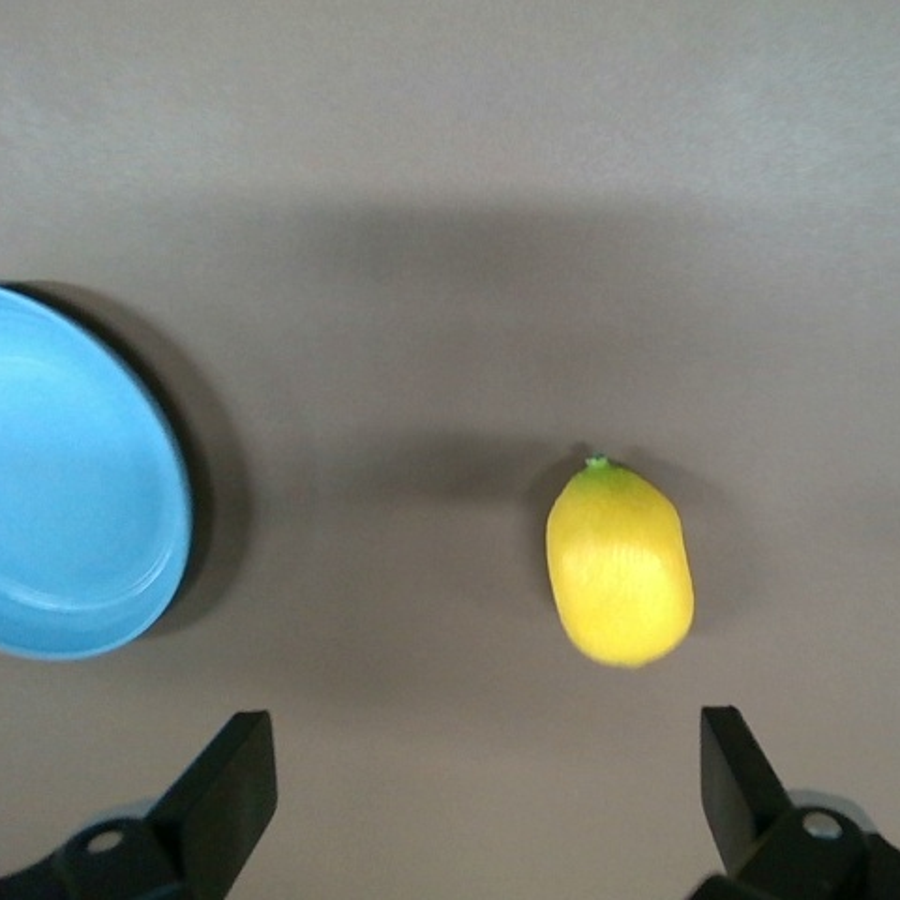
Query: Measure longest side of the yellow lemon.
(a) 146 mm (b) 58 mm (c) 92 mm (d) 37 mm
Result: c
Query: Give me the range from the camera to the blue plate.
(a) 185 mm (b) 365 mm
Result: b
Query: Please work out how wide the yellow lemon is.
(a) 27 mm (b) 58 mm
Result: b
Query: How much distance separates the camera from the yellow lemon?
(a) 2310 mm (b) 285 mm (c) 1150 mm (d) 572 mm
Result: b
